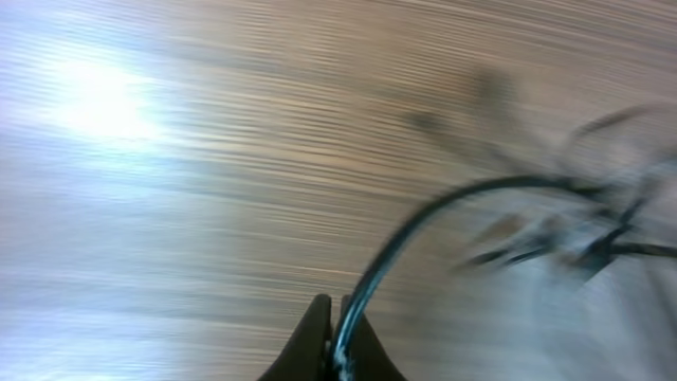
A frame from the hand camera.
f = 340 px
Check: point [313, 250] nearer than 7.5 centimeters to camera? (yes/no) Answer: no
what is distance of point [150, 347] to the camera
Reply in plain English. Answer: The range from the camera to point [150, 347] is 17.6 centimeters.
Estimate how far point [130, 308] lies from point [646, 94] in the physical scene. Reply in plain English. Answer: Straight-line distance, point [646, 94] to point [130, 308]: 32.6 centimeters.
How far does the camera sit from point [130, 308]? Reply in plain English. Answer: Seen from the camera, point [130, 308] lies at a depth of 17.4 centimeters.
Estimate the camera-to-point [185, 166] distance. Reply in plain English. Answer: Along the camera's viewing axis, point [185, 166] is 17.7 centimeters out.
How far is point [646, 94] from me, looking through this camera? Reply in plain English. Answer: Relative to the camera, point [646, 94] sits at a depth of 21.3 centimeters.
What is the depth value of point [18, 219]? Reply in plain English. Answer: From the lens, point [18, 219] is about 16.6 centimeters away.
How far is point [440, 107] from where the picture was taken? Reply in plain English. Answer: Point [440, 107] appears at a camera distance of 19.5 centimeters.
